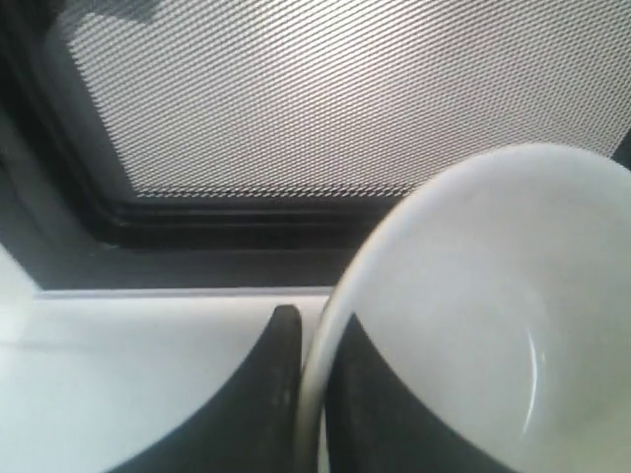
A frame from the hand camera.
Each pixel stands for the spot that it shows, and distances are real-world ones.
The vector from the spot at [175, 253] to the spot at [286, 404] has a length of 24.3cm.
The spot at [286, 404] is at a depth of 7.6cm.
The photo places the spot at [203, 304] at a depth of 30.2cm.
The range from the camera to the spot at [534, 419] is 16.0cm.
